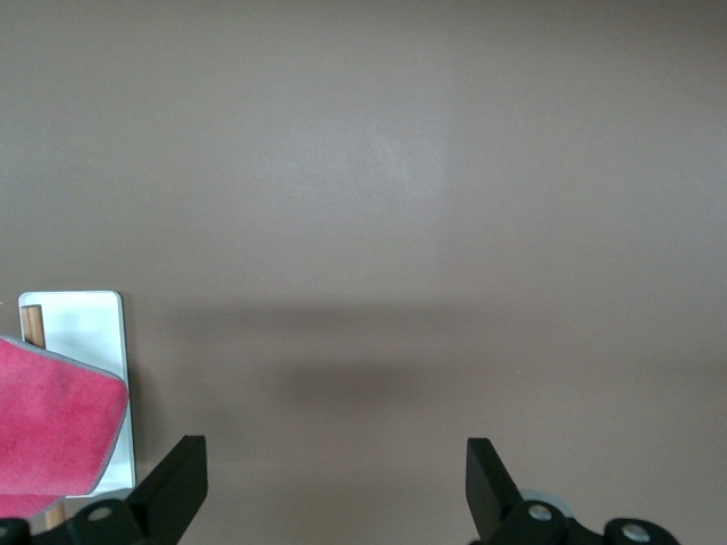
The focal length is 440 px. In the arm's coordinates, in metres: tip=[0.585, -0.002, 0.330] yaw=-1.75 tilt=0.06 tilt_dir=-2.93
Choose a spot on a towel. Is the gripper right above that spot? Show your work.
Towel: at (61, 405)
Going straight down, the gripper lands at: (351, 290)
Offset right in the image ≈ -0.261 m
Offset up in the image ≈ -0.081 m
Image right, in the arm's axes = (cos(yaw), sin(yaw)) = (cos(-1.75), sin(-1.75)) = (-0.178, -0.984)
Image up, in the arm's axes = (-sin(yaw), cos(yaw)) = (0.984, -0.178)
Move = offset right × image right + offset up × image up = -0.261 × (-0.178, -0.984) + (-0.081) × (0.984, -0.178) = (-0.033, 0.271) m
Goal = tip + move = (0.585, -0.002) + (-0.033, 0.271) = (0.552, 0.269) m
Length of the move = √((-0.033)² + 0.271²) = 0.273 m
Lined up (within 0.02 m)? 0.273 ≥ 0.02, so no
